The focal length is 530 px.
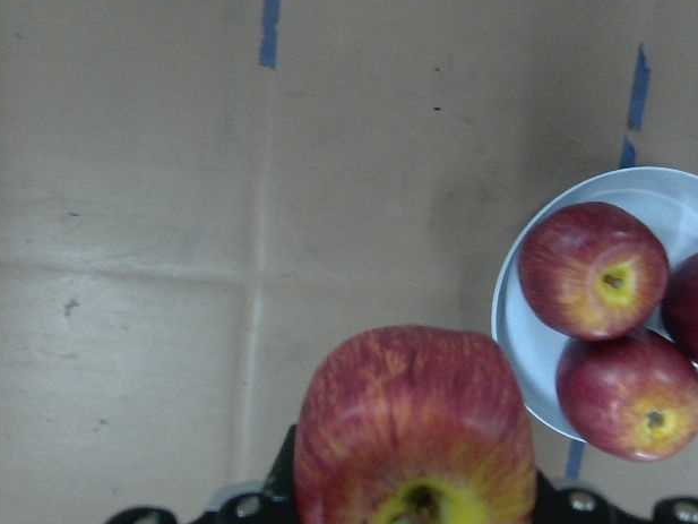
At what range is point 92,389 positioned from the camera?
1.163 ft

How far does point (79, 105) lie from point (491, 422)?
318 mm

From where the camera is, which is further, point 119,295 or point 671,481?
point 671,481

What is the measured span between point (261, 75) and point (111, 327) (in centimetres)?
19.1

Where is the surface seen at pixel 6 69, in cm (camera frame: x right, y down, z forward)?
(-21.0, -11.8, 32.2)

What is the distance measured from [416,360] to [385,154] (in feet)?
0.752

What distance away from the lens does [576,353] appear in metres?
0.327

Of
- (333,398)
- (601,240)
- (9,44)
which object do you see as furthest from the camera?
(9,44)

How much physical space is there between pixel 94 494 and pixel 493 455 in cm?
34.9

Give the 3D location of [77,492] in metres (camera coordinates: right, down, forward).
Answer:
(-0.189, 0.161, 0.365)

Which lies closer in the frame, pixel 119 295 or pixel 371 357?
pixel 371 357

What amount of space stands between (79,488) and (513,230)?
0.345 metres

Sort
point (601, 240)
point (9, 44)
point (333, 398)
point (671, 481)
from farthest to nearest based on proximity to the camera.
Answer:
point (671, 481), point (9, 44), point (601, 240), point (333, 398)

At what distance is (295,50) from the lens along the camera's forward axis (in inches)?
12.74

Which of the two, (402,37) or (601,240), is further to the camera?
(402,37)

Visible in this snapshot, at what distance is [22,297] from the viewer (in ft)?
1.129

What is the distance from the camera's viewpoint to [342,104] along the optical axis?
32.9 centimetres

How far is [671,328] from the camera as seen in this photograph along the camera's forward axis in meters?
0.319

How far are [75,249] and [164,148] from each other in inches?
3.46

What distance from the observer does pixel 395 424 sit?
0.115 meters

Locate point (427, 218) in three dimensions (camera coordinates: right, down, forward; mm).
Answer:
(51, -28, 341)

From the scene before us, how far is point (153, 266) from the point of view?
34.2 cm

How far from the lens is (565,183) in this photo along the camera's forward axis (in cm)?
33.8
